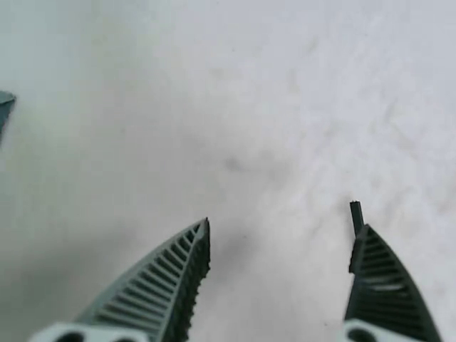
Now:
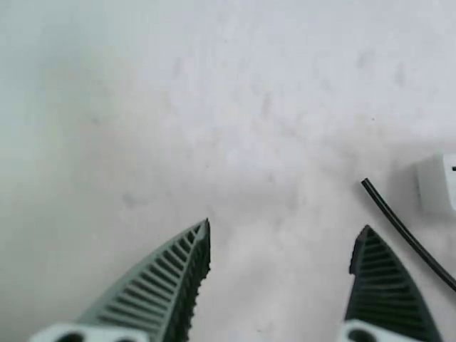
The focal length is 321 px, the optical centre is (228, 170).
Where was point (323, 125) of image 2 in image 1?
[439, 147]
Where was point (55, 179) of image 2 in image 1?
[163, 121]
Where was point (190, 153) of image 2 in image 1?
[301, 136]
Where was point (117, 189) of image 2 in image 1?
[222, 149]
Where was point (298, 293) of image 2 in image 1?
hidden
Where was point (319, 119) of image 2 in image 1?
[437, 141]
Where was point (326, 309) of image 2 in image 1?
hidden
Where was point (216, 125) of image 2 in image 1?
[335, 115]
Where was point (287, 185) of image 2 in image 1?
[388, 195]
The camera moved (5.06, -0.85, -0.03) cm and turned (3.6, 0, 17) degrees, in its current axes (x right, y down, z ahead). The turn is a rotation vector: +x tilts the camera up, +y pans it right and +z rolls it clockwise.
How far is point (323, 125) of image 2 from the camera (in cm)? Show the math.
Match in image 1: (439, 147)
Lens distortion: small
Without the rotation = (439, 147) rotated by (-3.6, 0, -17) degrees = (424, 107)
Shift in x = 424 - 323 = 101 px
Pixels from centre = 424 - 228 = 196 px
Depth = (focal length * move right - pixels from centre * move ahead) / shift = (321 * 5.06 - 196 * (-0.03)) / 101 = (1624.26 - (-5.88)) / 101 = 1630.14 / 101 = 16.1 cm
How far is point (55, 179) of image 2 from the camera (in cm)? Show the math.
Match in image 1: (163, 121)
Lens distortion: small
Without the rotation = (163, 121) rotated by (-3.6, 0, -17) degrees = (155, 162)
Shift in x = 155 - 55 = 100 px
Pixels from centre = 155 - 228 = -73 px
Depth = (focal length * move right - pixels from centre * move ahead) / shift = (321 * 5.06 - (-73) * (-0.03)) / 100 = (1624.26 - 2.19) / 100 = 1622.07 / 100 = 16.2 cm
